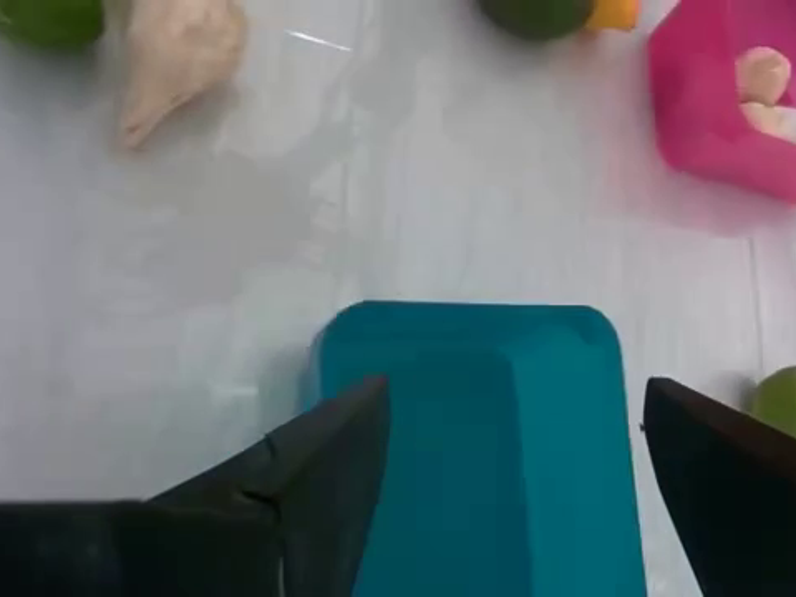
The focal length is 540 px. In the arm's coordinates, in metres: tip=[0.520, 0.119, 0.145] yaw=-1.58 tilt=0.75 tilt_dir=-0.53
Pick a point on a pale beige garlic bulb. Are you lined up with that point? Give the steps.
Pale beige garlic bulb: at (188, 33)
Where the gripper would land if lowered straight down: (359, 423)
Offset right in the image ~ -0.082 m
Offset up in the image ~ 0.131 m
Image right, in the arm's axes = (cos(yaw), sin(yaw)) = (cos(-1.58), sin(-1.58)) = (-0.009, -1.000)
Image up, in the arm's axes = (-sin(yaw), cos(yaw)) = (1.000, -0.009)
Move = offset right * image right + offset up * image up = -0.082 * (-0.009, -1.000) + 0.131 * (1.000, -0.009) = (0.132, 0.081) m
Goal = tip + move = (0.520, 0.119) + (0.132, 0.081) = (0.652, 0.200) m
Length of the move = sqrt(0.132**2 + 0.081**2) = 0.155 m
Lined up (within 0.02 m)? 0.155 >= 0.02, so no
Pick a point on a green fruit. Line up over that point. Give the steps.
Green fruit: at (791, 405)
Where the gripper would land if lowered straight down: (359, 423)
Offset right in the image ~ 0.263 m
Offset up in the image ~ 0.015 m
Image right, in the arm's axes = (cos(yaw), sin(yaw)) = (cos(-1.58), sin(-1.58)) = (-0.009, -1.000)
Image up, in the arm's axes = (-sin(yaw), cos(yaw)) = (1.000, -0.009)
Move = offset right * image right + offset up * image up = 0.263 * (-0.009, -1.000) + 0.015 * (1.000, -0.009) = (0.013, -0.263) m
Goal = tip + move = (0.520, 0.119) + (0.013, -0.263) = (0.533, -0.144) m
Length of the move = sqrt(0.013**2 + (-0.263)**2) = 0.263 m
Lined up before the move (within 0.02 m)? 0.263 >= 0.02, so no
